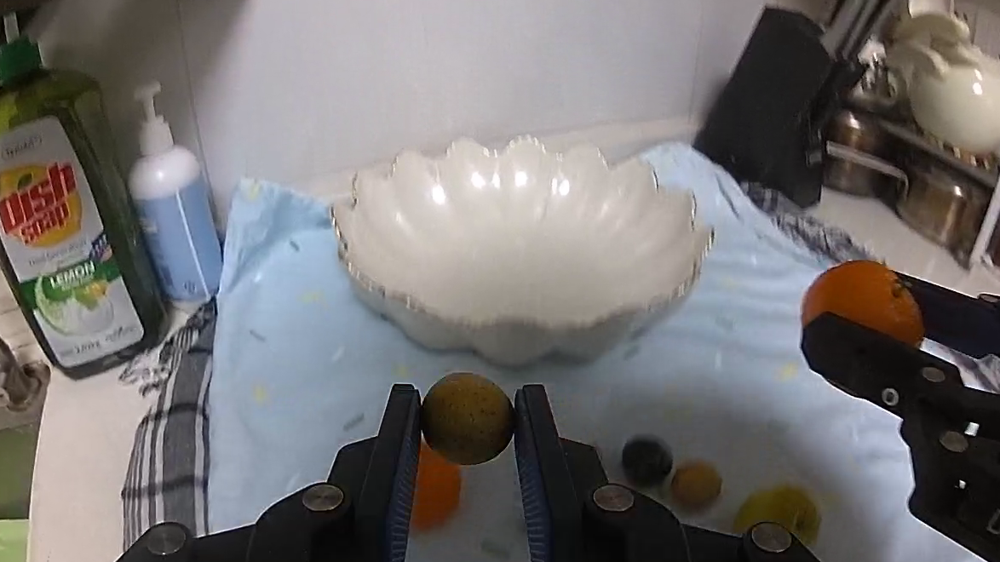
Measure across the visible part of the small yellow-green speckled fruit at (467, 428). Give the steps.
Physical size: about 2.2 cm
Edges: (467, 373), (467, 464)
Size in pixels = 464 - 373 = 91 px
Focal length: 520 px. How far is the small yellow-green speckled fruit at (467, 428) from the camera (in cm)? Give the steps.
Distance from the camera = focal length * physical size / size in pixels = 520 * 2.2 / 91 = 12.6 cm
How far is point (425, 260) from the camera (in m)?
0.441
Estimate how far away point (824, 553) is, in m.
0.205
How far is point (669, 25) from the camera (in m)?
0.559
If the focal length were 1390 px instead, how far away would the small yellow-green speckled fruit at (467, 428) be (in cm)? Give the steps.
Distance from the camera = focal length * physical size / size in pixels = 1390 * 2.2 / 91 = 33.6 cm
